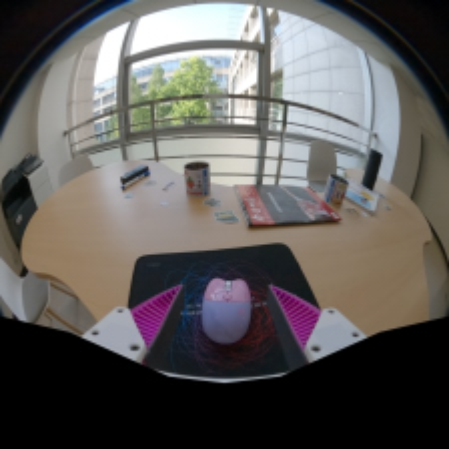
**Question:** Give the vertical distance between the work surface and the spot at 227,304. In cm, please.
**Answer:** About 3.9 cm

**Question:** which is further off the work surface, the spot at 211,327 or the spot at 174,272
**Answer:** The spot at 211,327

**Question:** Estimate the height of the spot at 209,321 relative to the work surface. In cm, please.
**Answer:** About 3.1 cm

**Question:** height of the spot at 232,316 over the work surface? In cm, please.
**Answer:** About 3.9 cm

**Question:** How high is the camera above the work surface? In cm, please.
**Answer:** About 24.2 cm

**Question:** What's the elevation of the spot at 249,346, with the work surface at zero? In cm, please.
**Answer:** About 0.0 cm

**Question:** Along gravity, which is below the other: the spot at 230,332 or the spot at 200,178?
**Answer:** The spot at 230,332

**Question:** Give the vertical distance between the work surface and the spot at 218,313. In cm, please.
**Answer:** About 3.8 cm

